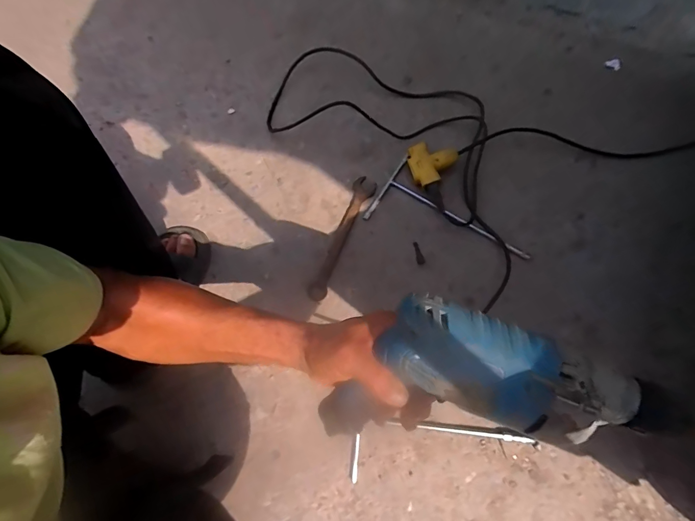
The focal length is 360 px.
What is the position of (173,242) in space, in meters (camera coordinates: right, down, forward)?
(-0.306, -0.031, 0.637)

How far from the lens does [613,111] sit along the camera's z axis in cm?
72.6

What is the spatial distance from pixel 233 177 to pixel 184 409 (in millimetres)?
422

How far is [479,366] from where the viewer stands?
0.869 ft

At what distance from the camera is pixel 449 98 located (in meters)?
0.71

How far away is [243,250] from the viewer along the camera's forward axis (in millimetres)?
665

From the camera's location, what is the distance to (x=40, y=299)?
0.871 feet

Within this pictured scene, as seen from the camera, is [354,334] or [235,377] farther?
[235,377]

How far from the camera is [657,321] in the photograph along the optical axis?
639 mm

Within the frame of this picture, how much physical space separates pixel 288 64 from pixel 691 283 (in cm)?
87.1

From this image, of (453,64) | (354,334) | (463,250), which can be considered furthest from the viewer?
(453,64)

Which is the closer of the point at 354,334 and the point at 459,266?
the point at 354,334

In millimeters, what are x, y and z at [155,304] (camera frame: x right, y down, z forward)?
(-188, 43, 355)

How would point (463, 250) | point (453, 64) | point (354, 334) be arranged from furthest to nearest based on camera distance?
1. point (453, 64)
2. point (463, 250)
3. point (354, 334)

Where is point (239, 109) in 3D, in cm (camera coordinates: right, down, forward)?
(-22.0, -30.7, 73.4)

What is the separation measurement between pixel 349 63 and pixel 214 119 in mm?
292

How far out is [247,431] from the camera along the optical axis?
600mm

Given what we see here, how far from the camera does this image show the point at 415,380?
28.2 centimetres

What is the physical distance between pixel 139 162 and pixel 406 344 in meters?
0.67

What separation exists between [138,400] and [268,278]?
0.957ft

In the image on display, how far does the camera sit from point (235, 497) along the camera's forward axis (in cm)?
57.9

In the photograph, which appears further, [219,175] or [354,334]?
[219,175]

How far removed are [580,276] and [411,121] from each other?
1.396 ft
